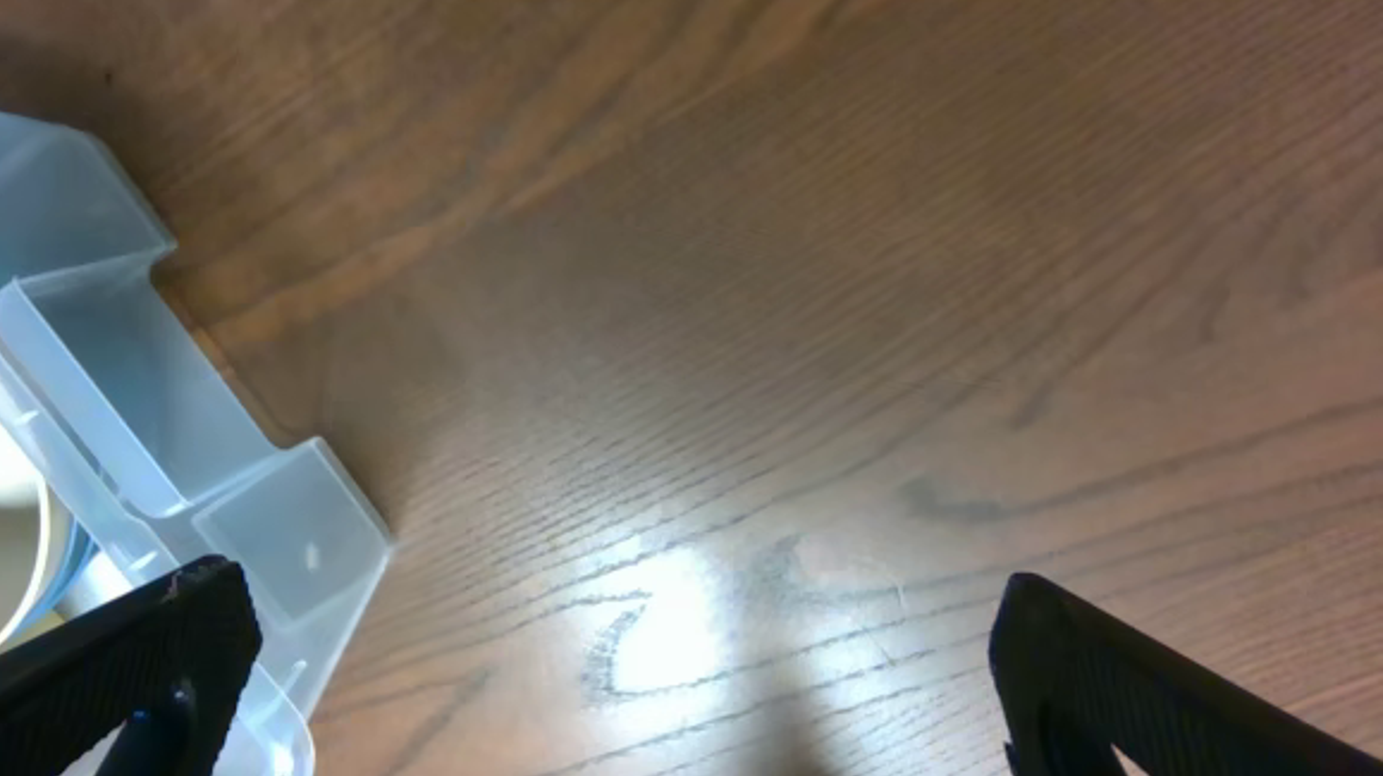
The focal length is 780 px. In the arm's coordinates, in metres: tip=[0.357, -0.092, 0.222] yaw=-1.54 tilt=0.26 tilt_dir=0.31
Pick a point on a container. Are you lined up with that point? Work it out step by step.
Container: at (10, 235)
Going straight down, the gripper lands at: (656, 330)
Offset right in the image: about -0.220 m
Offset up in the image: about 0.041 m
Image right, in the arm's axes = (cos(yaw), sin(yaw)) = (cos(-1.54), sin(-1.54)) = (0.031, -1.000)
Image up, in the arm's axes = (-sin(yaw), cos(yaw)) = (1.000, 0.031)
Move = offset right * image right + offset up * image up = -0.220 * (0.031, -1.000) + 0.041 * (1.000, 0.031) = (0.034, 0.221) m
Goal = tip + move = (0.357, -0.092) + (0.034, 0.221) = (0.391, 0.129) m
Distance to move = sqrt(0.034^2 + 0.221^2) = 0.224 m
Lined up (within 0.02 m)? 0.224 >= 0.02, so no
